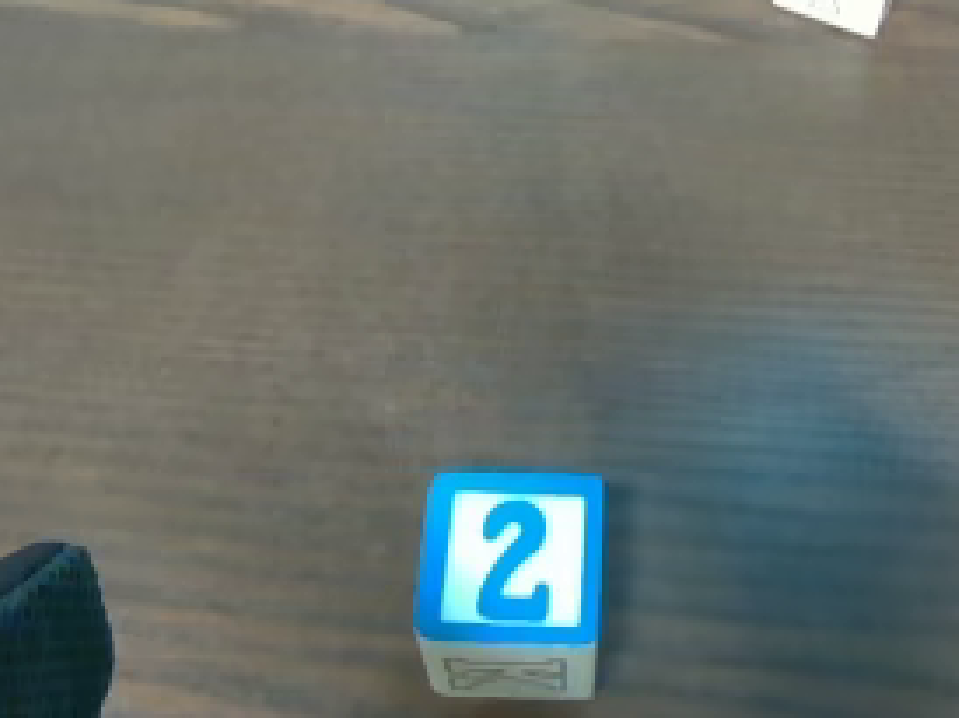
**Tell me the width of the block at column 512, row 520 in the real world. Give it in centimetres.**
Roughly 2.9 cm.

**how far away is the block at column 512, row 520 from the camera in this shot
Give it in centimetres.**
It's 19.0 cm away.

